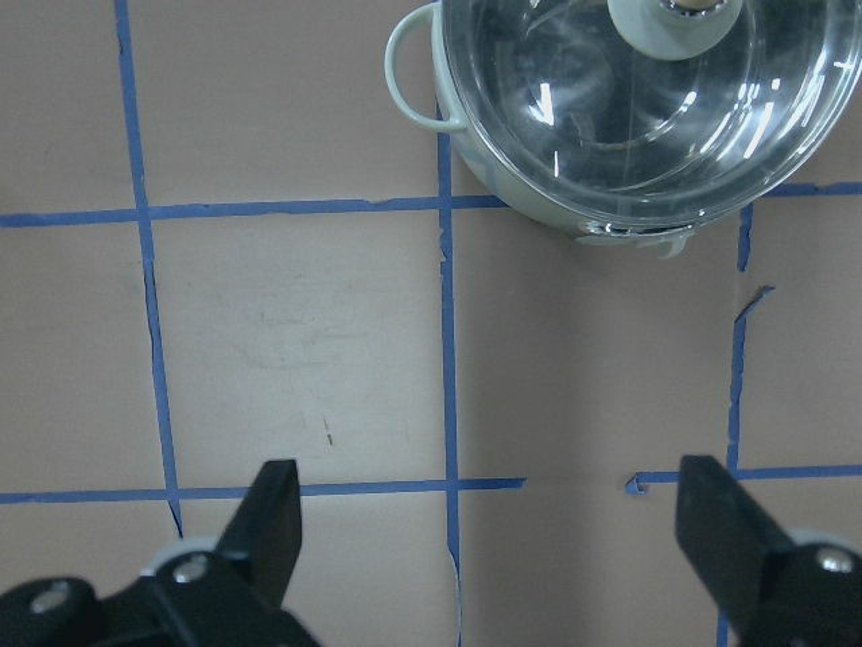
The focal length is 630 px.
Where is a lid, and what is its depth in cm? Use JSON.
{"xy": [633, 138], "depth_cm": 44.0}
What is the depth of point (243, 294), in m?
0.508
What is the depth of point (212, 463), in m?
0.532
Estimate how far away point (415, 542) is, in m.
0.546
